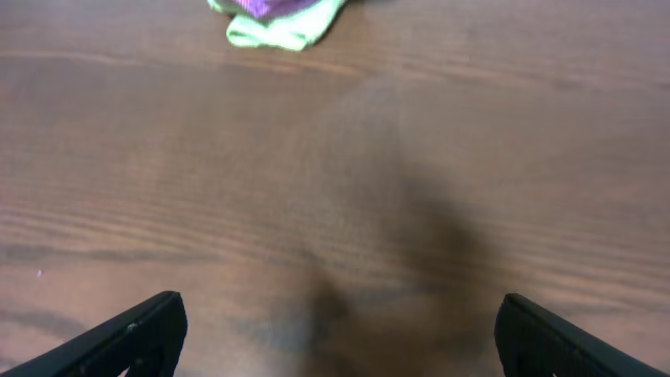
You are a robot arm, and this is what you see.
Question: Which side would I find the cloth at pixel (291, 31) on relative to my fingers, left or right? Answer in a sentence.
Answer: In this image, the cloth at pixel (291, 31) sits on the gripper's left.

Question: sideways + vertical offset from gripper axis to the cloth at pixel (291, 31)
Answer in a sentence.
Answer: The in-plane displacement from the gripper axis to the cloth at pixel (291, 31) amounts to 0.043 meters left and 0.065 meters up.

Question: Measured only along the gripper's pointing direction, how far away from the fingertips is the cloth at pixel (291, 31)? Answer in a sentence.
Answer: Ignoring sideways offset, the cloth at pixel (291, 31) is ahead of the fingertips along the tool axis by 0.282 meters.

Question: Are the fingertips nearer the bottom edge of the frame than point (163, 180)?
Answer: Yes.

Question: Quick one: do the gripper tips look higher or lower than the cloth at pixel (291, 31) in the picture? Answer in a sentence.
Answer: In the picture, the gripper tips appear lower than the cloth at pixel (291, 31).

